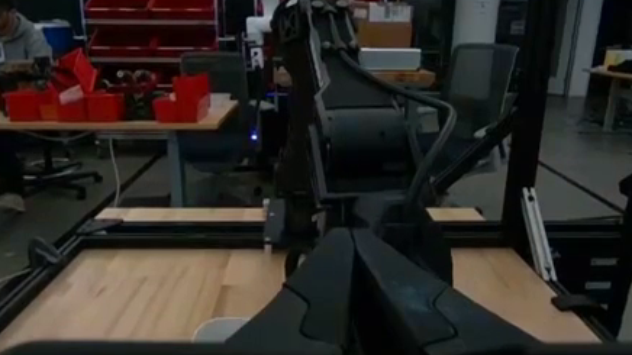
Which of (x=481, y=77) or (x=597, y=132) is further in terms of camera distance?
(x=597, y=132)

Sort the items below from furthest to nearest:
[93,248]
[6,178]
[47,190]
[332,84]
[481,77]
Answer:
[47,190] > [6,178] > [481,77] > [93,248] > [332,84]

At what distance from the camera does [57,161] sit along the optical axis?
11.625 ft

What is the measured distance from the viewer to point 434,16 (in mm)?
5003

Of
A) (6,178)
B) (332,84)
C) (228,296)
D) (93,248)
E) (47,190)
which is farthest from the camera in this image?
(47,190)

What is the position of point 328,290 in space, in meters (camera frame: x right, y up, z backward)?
(0.002, -0.018, -0.074)

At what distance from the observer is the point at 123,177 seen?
354.3 centimetres

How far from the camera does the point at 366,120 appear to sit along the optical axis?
344mm

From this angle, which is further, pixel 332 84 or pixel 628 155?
pixel 628 155

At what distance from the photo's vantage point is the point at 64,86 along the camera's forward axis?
85.43 inches

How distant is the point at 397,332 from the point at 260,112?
2.829m

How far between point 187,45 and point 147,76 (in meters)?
1.744

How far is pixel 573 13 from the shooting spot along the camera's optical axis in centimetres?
507.3

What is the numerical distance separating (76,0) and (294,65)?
4546 millimetres

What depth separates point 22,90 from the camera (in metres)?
2.179

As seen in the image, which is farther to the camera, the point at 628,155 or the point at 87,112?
the point at 628,155

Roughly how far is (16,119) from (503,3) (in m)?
4.675

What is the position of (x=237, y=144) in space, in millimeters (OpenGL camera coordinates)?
(-475, 200, -2819)

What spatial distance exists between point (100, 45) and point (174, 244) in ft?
11.560

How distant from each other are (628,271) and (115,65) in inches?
146.32

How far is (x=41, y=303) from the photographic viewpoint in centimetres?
62.6

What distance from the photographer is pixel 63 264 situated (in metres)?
0.715

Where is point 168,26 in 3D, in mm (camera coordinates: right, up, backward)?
(-1202, 1230, -3805)
